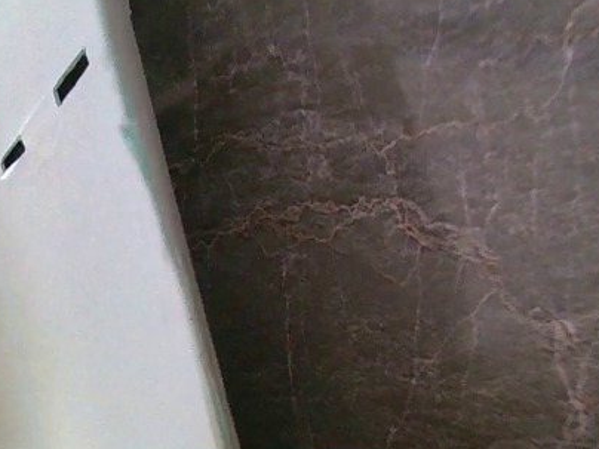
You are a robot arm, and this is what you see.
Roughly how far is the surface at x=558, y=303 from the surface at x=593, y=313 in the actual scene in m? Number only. 0.005
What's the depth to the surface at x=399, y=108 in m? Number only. 0.107
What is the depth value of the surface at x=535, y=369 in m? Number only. 0.093
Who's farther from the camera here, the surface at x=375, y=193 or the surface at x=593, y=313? surface at x=375, y=193
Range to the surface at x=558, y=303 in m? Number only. 0.092
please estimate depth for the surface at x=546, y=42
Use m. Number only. 0.093
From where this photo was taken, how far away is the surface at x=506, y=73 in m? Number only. 0.097
